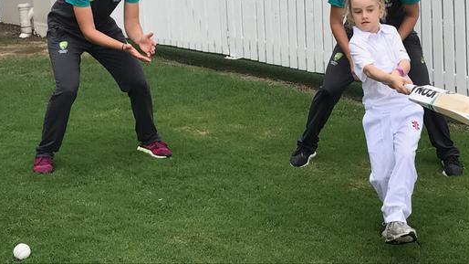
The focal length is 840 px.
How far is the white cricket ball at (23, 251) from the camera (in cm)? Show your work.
Opposite edges: (12, 251), (31, 251)
Physical size ~ 10.2 cm
Size in the image = 31 - 12 = 19 px
Distance = focal length * physical size / size in the image = 840 * 10.2 / 19 = 450.9 cm
